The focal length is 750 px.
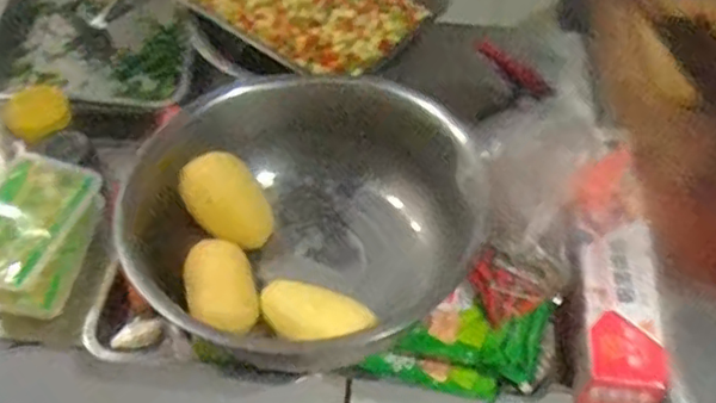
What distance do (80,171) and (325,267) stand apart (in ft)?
0.974

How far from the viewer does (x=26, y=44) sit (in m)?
0.990

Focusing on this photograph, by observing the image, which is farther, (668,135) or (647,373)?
(668,135)

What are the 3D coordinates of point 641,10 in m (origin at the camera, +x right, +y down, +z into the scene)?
(0.408, -0.276, 1.074)

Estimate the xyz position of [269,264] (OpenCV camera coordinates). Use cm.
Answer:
(-9.8, 6.9, 82.5)

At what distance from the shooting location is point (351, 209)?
88.3cm

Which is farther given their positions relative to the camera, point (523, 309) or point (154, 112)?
point (154, 112)

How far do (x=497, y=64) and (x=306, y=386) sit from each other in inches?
19.93

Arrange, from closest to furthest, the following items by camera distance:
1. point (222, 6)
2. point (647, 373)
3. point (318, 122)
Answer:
1. point (647, 373)
2. point (318, 122)
3. point (222, 6)

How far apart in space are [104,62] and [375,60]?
401 mm

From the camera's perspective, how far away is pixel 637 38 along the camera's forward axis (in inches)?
41.51

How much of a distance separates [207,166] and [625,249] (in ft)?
1.542

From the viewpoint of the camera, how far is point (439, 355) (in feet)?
2.535

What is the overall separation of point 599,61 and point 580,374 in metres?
0.488

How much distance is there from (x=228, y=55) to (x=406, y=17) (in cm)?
25.3

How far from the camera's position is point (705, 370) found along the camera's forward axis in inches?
30.77

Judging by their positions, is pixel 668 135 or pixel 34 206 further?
pixel 668 135

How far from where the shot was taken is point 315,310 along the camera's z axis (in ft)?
2.534

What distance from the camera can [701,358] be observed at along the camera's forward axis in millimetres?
792

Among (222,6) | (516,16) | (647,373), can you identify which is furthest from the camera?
(516,16)

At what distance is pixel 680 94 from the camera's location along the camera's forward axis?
39.97 inches

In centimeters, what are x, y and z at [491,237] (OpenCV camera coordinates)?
(12.2, 3.3, 68.5)

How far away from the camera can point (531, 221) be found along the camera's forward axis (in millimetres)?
698
